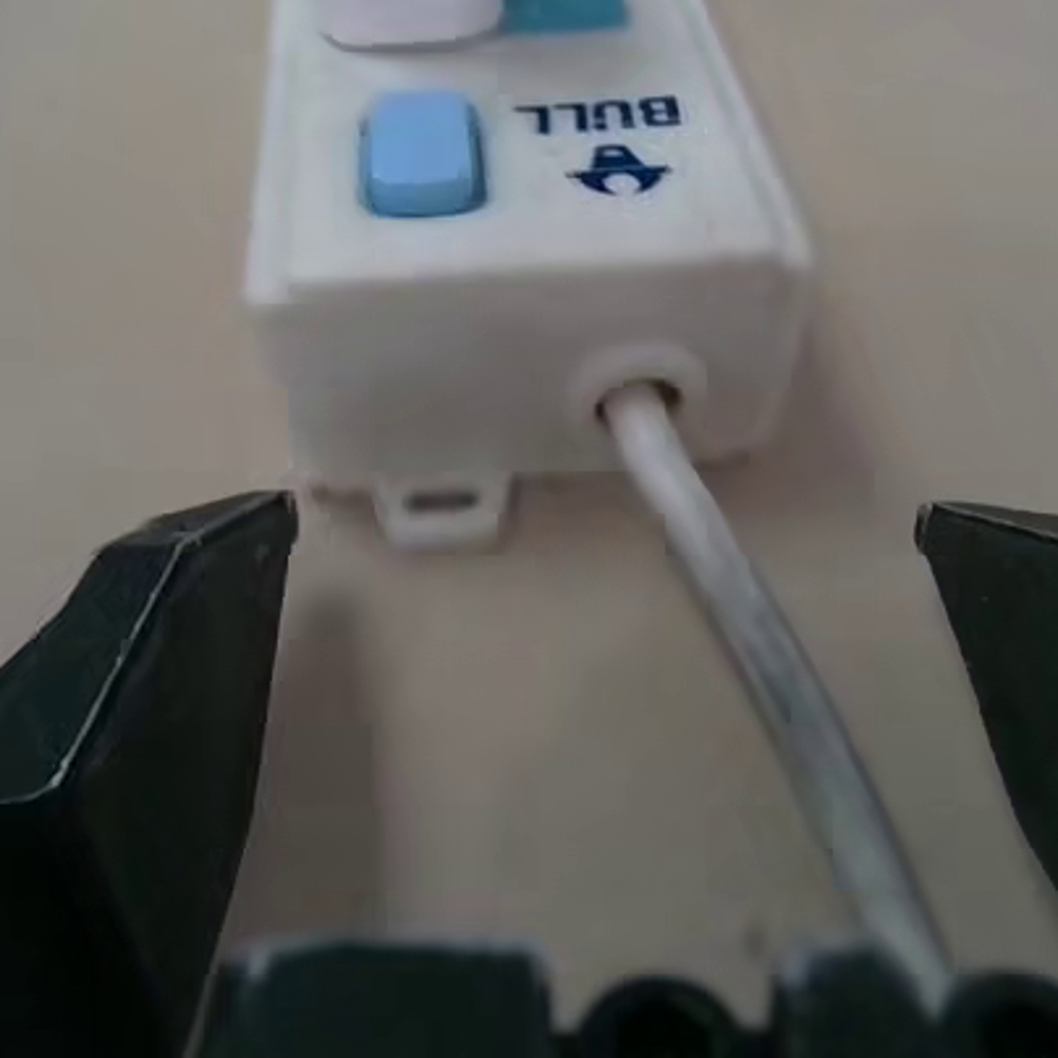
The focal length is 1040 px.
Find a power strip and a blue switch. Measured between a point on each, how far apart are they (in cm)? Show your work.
Power strip: pixel (587, 234), depth ≈ 9.8 cm
Blue switch: pixel (420, 140), depth ≈ 10.2 cm
Difference across the image ≈ 1.9 cm
Depth difference = 10.2 − 9.8 = 0.4 cm
Distance = √(difference across the image² + depth difference²) = √(1.9² + 0.4²) = 1.9 cm
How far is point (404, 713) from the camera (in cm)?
10.4
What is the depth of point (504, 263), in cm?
9.5
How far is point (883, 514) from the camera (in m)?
0.114
